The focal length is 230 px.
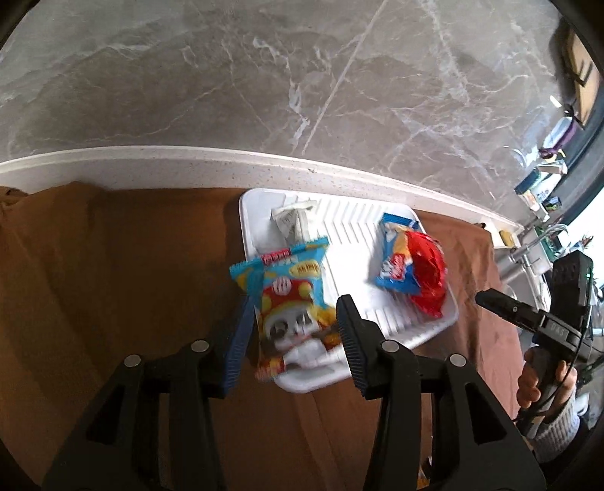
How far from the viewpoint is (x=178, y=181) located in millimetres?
245

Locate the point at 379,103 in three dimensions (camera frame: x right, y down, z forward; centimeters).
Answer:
(9.2, -16.6, 22.8)

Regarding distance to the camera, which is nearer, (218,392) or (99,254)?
(218,392)

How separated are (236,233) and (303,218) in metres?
0.084

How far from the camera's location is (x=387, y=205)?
1.245ft

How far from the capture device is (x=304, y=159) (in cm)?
28.4

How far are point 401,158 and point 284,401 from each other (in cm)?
35.4

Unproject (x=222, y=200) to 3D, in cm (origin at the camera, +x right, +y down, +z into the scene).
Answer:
(-9.9, -5.6, 27.6)

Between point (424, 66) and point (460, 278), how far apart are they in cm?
41.1

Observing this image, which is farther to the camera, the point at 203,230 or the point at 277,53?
the point at 203,230

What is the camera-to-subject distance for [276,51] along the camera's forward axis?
15.6 cm

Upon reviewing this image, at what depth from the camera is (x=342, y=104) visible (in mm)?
223

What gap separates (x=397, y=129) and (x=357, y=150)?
64 mm

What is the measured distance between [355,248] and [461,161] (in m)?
0.274

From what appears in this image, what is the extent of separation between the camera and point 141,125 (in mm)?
176

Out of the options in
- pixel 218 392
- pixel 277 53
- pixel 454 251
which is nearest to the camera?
pixel 218 392

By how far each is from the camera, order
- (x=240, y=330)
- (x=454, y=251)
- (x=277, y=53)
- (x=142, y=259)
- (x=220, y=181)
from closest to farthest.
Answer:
(x=240, y=330), (x=277, y=53), (x=142, y=259), (x=220, y=181), (x=454, y=251)

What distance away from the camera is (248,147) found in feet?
0.813

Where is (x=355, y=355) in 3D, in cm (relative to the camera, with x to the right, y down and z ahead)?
(2.1, 4.2, 8.1)

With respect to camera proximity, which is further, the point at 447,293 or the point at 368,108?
the point at 447,293

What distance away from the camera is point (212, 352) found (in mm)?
73

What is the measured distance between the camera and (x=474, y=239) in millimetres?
528

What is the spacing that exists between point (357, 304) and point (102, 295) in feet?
0.991
